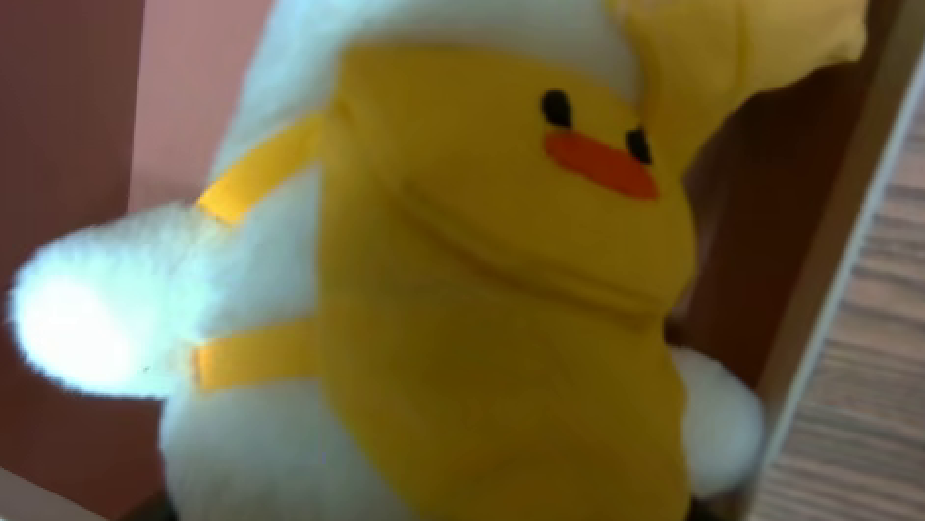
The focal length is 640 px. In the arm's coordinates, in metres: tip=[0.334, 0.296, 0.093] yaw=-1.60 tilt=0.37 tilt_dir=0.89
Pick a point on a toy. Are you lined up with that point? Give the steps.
Toy: at (448, 437)
Going straight down, the gripper lands at: (515, 302)
Error right in the picture ~ 0.012 m, after correcting for the viewing angle (in raw pixels, the point is left of the landing spot)
Error up in the picture ~ 0.023 m, after correcting for the viewing angle (in raw pixels, the point is below the landing spot)
Picture right, in the arm's axes = (cos(yaw), sin(yaw)) = (cos(-1.60), sin(-1.60)) = (-0.029, -1.000)
Picture up, in the arm's axes = (-sin(yaw), cos(yaw)) = (1.000, -0.029)
Move = error right * picture right + error up * picture up = 0.012 * (-0.029, -1.000) + 0.023 * (1.000, -0.029) = (0.023, -0.013) m
Target = tip + move = (0.334, 0.296) + (0.023, -0.013) = (0.357, 0.283) m
Length of the move = sqrt(0.023**2 + (-0.013)**2) = 0.026 m
Lined up (within 0.02 m)? 0.026 >= 0.02, so no
